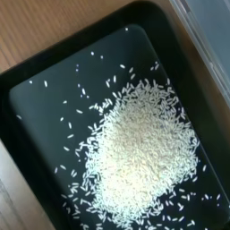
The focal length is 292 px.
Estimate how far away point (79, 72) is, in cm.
29.6
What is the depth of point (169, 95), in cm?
30.8
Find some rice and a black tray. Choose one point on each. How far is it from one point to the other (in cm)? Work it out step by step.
Rice: at (137, 152), depth ~ 31.1 cm
Black tray: at (2, 94), depth ~ 29.1 cm
Offset across the image ~ 14.9 cm
Depth offset = 31.1 - 29.1 = 2.0 cm
Total distance = sqrt(offset across the image**2 + depth offset**2) = sqrt(14.9**2 + 2.0**2) = 15.0 cm
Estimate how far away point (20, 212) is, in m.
0.310
